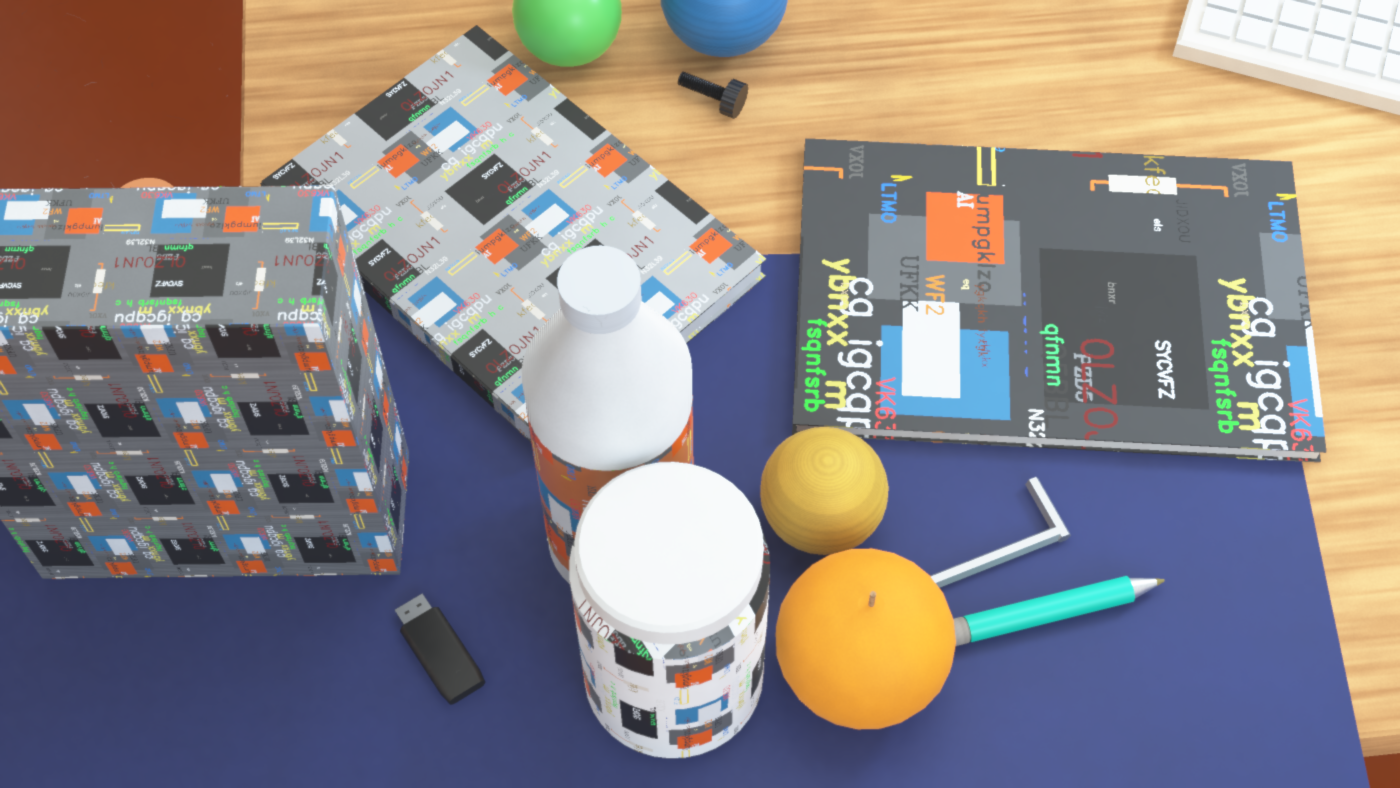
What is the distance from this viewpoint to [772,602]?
2.798 feet

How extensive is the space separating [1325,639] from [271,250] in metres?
0.483

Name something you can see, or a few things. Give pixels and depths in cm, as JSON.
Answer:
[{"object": "hex key", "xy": [1013, 548], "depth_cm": 85.9}, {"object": "box", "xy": [193, 386], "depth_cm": 71.6}]

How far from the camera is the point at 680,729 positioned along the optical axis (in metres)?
0.781

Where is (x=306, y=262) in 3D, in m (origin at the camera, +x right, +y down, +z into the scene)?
(-0.143, -0.048, 0.694)

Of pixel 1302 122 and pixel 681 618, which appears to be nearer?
pixel 681 618

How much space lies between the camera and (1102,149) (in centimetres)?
98.1

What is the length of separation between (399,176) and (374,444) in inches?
8.10

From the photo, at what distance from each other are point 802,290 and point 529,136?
0.534ft

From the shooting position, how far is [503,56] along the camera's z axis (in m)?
0.993

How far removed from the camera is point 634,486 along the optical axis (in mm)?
732

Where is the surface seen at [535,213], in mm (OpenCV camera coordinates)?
(-81, -89, 942)

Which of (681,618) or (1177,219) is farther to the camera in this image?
(1177,219)

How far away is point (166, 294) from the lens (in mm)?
687

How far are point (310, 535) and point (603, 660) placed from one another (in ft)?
0.523

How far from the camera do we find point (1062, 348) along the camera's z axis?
2.978 feet

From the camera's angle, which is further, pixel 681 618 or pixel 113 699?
pixel 113 699

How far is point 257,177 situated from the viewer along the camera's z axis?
3.194 feet
